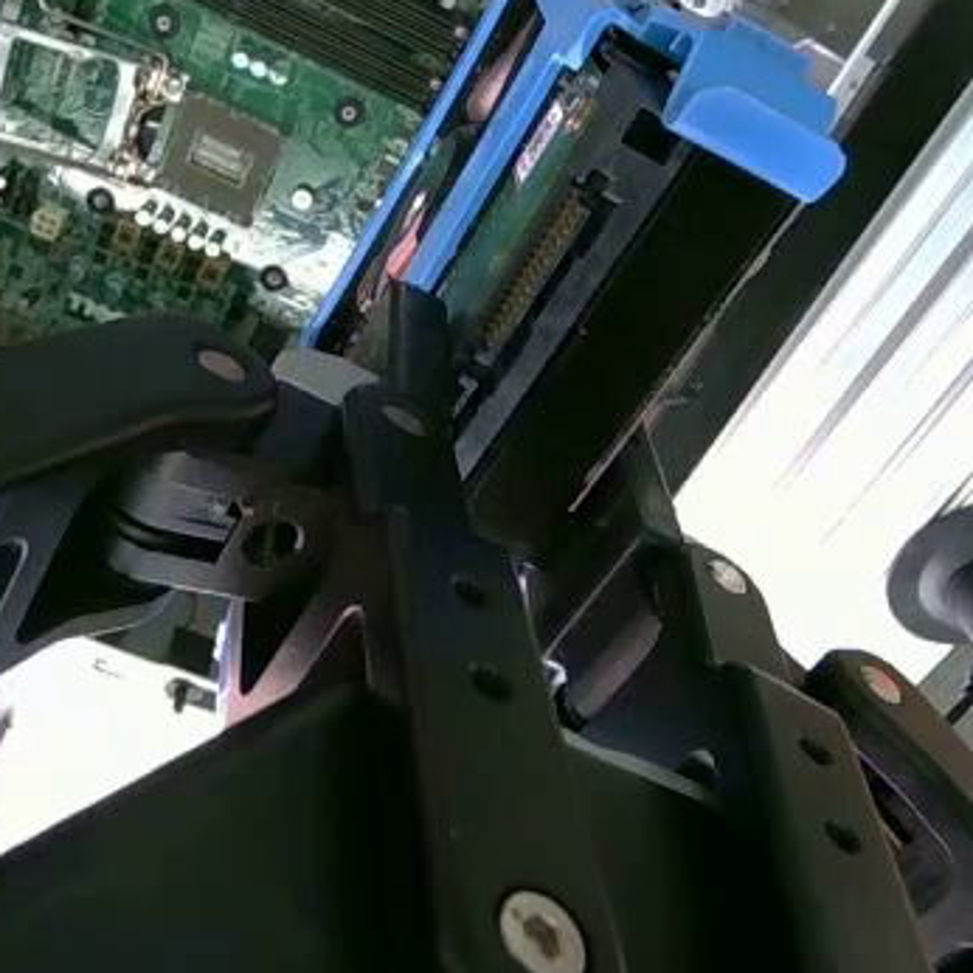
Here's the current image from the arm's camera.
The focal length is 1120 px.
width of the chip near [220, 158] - 1.6 inches
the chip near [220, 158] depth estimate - 17.0 inches
